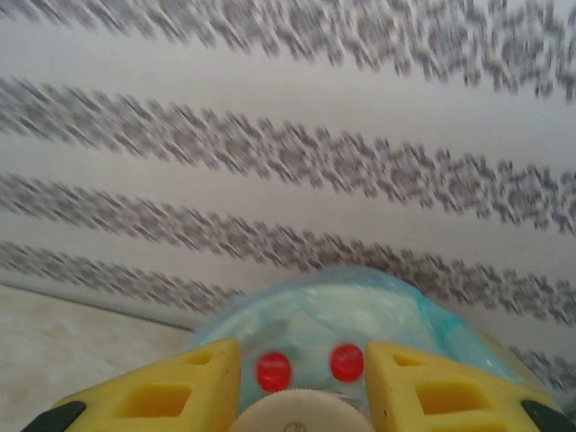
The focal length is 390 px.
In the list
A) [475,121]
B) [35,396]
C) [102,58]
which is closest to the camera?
[475,121]

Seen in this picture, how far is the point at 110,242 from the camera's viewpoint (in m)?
0.56

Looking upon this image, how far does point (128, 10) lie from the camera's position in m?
0.36

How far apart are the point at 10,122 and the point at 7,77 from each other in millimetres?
59

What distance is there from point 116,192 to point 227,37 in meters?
0.25

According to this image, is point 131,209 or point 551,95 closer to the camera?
point 551,95

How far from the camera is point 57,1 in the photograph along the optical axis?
0.36m

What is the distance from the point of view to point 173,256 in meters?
0.55

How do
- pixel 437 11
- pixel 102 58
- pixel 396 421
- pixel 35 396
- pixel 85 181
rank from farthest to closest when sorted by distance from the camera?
pixel 35 396
pixel 85 181
pixel 102 58
pixel 437 11
pixel 396 421

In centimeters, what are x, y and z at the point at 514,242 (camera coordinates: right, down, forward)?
(24.7, 2.9, 42.2)

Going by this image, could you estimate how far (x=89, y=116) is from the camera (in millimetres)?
435

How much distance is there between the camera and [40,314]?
627 millimetres

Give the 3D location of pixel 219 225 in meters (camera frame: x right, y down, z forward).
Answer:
(-0.086, 0.012, 0.496)

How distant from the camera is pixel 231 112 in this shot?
1.308 feet

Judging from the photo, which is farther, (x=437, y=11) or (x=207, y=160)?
(x=207, y=160)

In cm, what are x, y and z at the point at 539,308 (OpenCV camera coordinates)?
(30.6, 11.3, 47.1)

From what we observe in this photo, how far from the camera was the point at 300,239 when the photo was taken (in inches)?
19.01

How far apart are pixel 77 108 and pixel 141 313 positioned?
34.3 cm

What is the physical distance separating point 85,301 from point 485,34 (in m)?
0.66

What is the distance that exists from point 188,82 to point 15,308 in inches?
19.75

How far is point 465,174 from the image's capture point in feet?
1.27

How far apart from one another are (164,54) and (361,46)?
0.611 ft

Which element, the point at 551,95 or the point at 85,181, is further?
the point at 85,181
